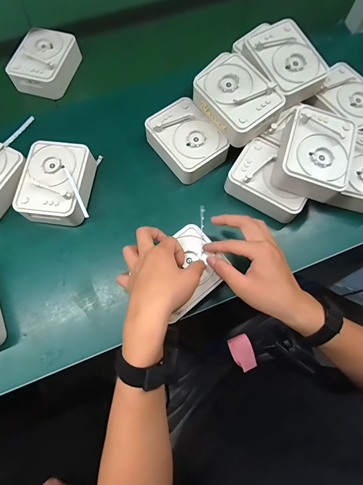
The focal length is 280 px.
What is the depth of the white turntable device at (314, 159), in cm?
42.5
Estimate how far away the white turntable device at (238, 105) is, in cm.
45.5
